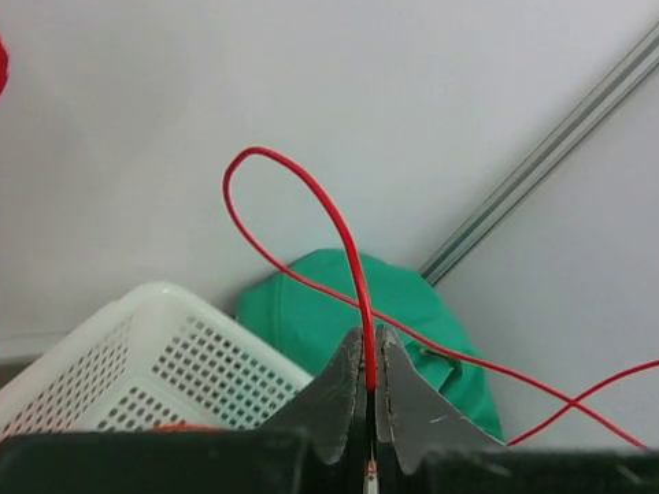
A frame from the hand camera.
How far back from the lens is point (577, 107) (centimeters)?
The depth is 65.3 centimeters.
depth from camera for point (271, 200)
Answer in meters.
0.548 meters, roughly.
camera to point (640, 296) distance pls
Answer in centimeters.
61.0 centimeters from the camera.
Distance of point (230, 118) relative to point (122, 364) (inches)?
Estimated: 10.0 inches.
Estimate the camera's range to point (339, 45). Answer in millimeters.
It's roughly 436 millimeters from the lens.
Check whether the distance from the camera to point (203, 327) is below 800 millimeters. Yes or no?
Yes.
